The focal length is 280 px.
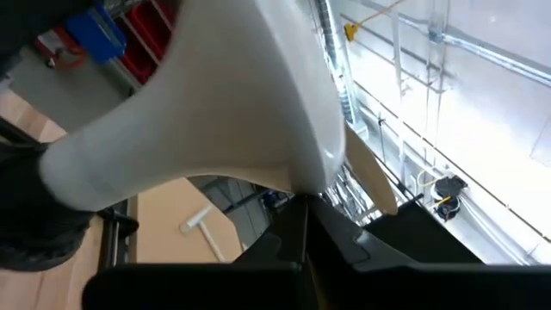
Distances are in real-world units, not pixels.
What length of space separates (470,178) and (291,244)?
3984 millimetres

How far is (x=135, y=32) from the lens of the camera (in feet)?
8.828

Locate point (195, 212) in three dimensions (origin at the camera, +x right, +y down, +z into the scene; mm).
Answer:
(-320, 219, 1089)

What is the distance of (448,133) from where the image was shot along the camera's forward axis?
328.9 centimetres

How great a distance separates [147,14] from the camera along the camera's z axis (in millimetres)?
2737

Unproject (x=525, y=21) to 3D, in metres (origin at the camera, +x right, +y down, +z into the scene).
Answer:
(1.731, -0.938, 1.915)

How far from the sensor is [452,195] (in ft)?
11.716

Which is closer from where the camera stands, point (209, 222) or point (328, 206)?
point (328, 206)

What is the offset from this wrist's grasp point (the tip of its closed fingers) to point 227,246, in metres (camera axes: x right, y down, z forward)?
(-0.226, 0.374, 1.094)

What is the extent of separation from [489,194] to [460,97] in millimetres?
1206

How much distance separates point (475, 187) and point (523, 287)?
13.233 feet

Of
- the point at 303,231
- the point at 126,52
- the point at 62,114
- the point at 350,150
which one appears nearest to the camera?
the point at 303,231

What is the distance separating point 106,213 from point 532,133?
309.0 cm

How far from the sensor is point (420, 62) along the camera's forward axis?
309.1 cm

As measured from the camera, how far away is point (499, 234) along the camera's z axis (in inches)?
129.08

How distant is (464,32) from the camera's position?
2.370 m

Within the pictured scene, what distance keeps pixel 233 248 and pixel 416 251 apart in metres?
0.799

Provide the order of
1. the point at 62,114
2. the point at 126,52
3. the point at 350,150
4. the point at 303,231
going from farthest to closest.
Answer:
the point at 126,52, the point at 62,114, the point at 350,150, the point at 303,231

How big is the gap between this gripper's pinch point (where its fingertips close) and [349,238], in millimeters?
42

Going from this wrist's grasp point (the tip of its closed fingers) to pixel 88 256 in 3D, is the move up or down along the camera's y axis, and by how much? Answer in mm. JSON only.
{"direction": "down", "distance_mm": 172}

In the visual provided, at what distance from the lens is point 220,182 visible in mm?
3467

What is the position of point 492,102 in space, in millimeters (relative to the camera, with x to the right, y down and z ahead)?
(1984, -493, 2523)

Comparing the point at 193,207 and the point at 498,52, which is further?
the point at 498,52

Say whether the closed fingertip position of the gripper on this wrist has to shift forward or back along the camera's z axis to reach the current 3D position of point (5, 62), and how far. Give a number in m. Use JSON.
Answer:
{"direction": "forward", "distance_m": 0.276}

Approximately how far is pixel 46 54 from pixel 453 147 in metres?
4.154

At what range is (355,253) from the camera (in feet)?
0.201

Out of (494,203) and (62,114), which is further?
(494,203)
